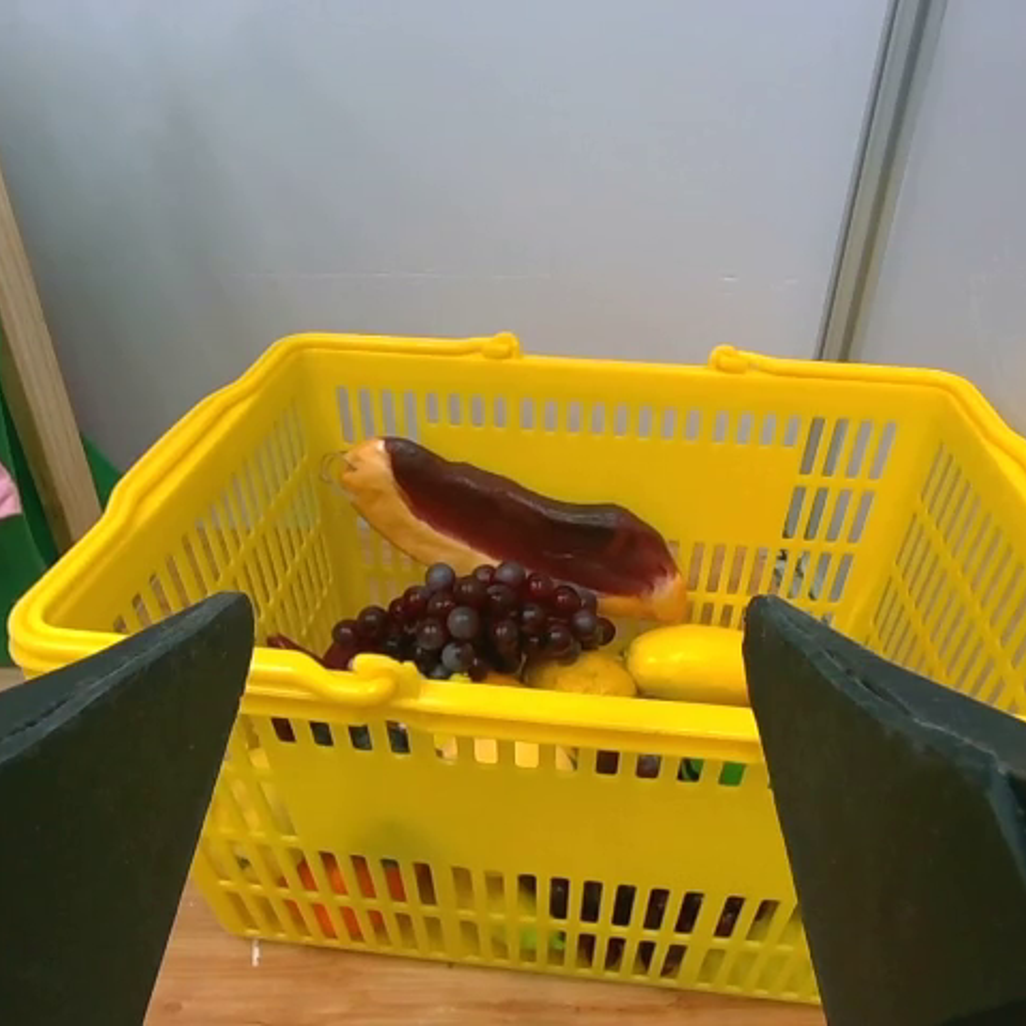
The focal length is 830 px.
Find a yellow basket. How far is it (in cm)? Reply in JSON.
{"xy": [558, 706], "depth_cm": 28.2}
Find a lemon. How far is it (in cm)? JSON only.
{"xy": [691, 663], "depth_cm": 55.9}
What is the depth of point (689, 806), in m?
0.321
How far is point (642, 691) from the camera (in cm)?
55.9
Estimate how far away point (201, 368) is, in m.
0.742
